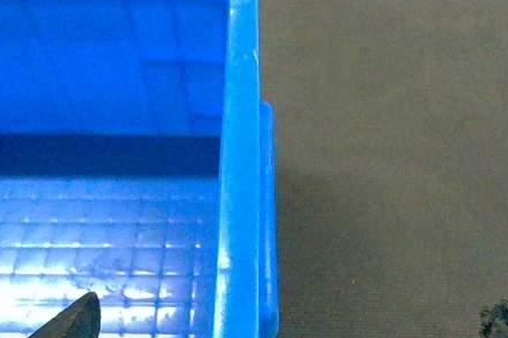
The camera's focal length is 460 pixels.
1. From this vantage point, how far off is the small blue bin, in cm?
37.0
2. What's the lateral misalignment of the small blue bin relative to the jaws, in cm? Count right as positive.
-15.5
